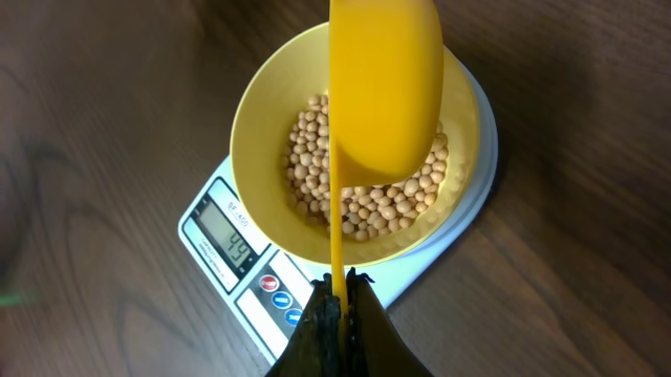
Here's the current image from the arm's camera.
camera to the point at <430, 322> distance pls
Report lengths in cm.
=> 21 cm
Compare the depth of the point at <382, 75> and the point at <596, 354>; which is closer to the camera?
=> The point at <382, 75>
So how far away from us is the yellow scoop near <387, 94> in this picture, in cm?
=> 9 cm
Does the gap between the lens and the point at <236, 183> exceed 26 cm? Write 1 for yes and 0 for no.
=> 0
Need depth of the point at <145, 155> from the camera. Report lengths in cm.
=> 31 cm
